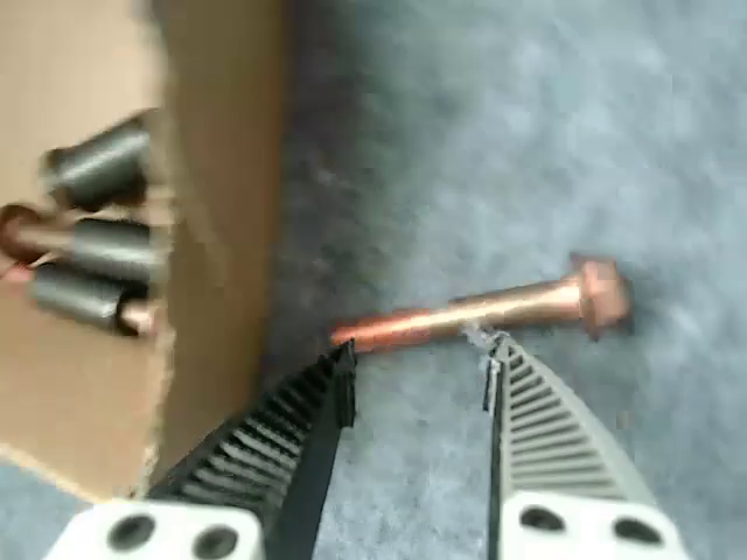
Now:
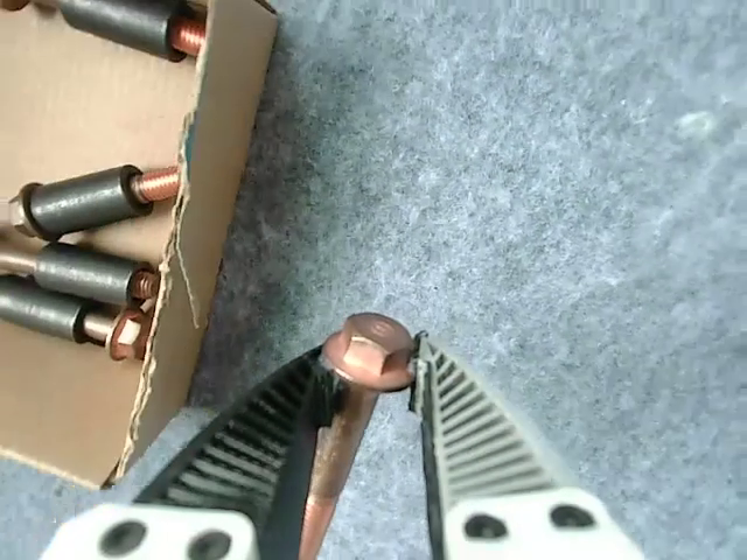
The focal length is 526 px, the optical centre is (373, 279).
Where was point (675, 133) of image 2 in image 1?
out of view
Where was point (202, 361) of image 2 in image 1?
[261, 362]
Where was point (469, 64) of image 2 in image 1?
out of view
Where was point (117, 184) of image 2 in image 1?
[148, 130]
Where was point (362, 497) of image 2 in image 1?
out of view
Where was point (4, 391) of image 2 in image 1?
[24, 391]
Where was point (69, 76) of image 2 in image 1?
[110, 27]
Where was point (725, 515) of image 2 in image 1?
out of view
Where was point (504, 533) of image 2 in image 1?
on the gripper
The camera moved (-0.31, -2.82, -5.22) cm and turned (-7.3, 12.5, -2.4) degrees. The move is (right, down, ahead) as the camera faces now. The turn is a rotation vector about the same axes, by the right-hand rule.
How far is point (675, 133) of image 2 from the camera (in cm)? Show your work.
Match in image 1: out of view, so can't triangulate
Estimated depth: about 16.0 cm
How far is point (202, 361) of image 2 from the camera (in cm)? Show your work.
Match in image 1: (261, 362)
Lens distortion: small
Without the rotation = (261, 362) rotated by (7.3, -12.5, 2.4) degrees = (133, 290)
Parallax in y = 290 - 361 = -71 px
Pixels from centre = 290 - 279 = 11 px
Depth = (focal length * move down - pixels from centre * move ahead) / parallax = (526 * (-2.82) - 11 * (-5.22)) / (-71) = (-1483.32 - (-57.42)) / (-71) = -1425.9 / (-71) = 20.1 cm
